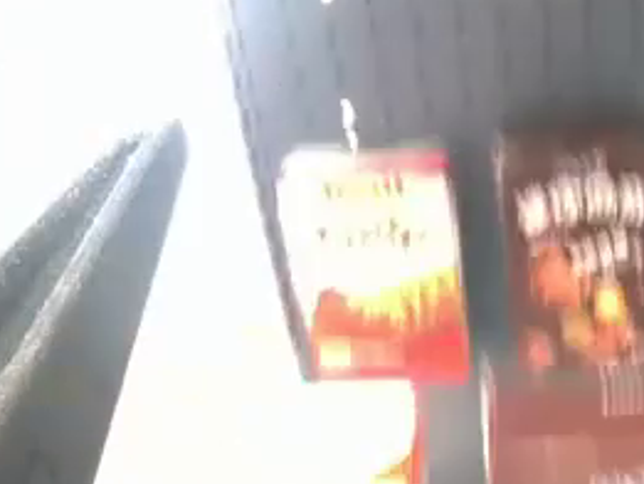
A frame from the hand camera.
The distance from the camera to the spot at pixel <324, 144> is 0.493 m.
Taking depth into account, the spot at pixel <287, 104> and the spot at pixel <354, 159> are 0.052 m apart.
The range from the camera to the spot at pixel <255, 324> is 0.550 m.
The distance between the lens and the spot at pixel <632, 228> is 0.466 m.
